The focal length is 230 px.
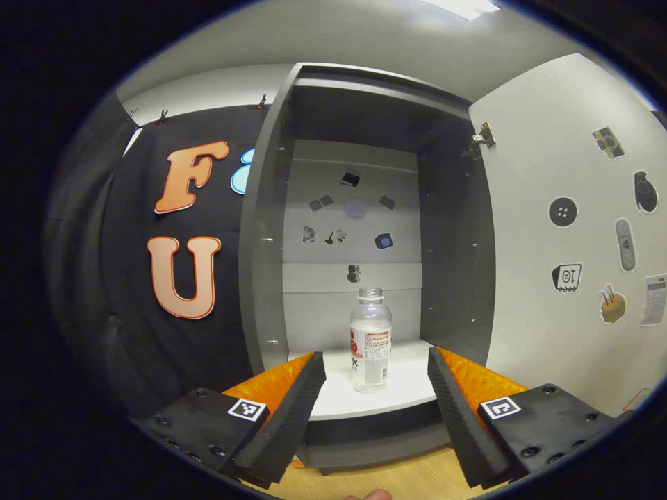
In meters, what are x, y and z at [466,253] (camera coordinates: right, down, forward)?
(0.258, 0.008, 0.378)

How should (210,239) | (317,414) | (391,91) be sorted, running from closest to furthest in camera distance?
(317,414) < (391,91) < (210,239)

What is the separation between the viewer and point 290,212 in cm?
53.4

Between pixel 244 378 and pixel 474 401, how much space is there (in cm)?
80.6

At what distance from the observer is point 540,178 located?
185 mm

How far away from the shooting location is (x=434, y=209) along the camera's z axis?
0.499 metres

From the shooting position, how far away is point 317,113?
38.2 centimetres

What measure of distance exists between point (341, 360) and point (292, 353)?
0.124 m

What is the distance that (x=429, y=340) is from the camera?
48.7cm

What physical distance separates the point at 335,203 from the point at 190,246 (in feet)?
1.695

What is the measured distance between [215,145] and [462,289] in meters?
1.006

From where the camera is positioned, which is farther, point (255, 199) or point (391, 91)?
point (391, 91)

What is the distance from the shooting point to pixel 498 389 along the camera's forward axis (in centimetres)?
6.6

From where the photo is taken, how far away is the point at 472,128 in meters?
0.316

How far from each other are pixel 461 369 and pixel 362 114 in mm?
493

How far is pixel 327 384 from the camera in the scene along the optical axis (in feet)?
1.081

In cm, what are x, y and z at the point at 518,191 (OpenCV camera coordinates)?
(26.5, -10.2, 23.1)

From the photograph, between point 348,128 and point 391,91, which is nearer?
point 391,91

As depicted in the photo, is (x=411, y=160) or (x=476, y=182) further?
(x=411, y=160)

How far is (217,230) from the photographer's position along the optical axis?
67.1 cm

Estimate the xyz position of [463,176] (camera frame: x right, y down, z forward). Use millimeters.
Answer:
(261, -176, 378)

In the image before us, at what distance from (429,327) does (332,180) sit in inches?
19.73

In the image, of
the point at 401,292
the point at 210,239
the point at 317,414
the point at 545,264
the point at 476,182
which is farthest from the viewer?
the point at 210,239
